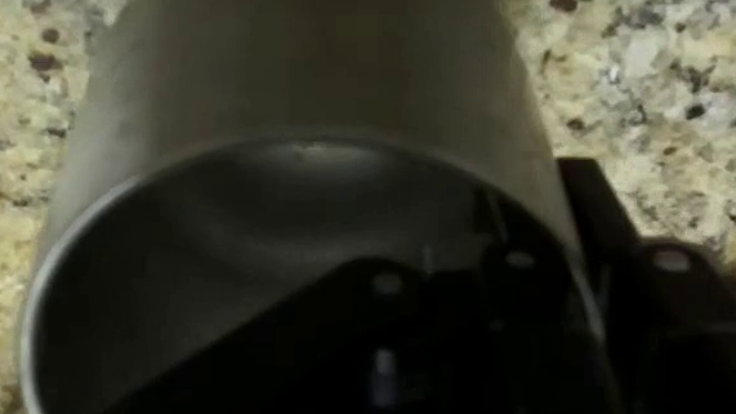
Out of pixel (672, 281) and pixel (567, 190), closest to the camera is pixel (672, 281).
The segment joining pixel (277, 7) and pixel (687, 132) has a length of 13.9 centimeters.
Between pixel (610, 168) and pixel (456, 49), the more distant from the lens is pixel (610, 168).
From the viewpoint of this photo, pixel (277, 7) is 15.9 centimeters away.
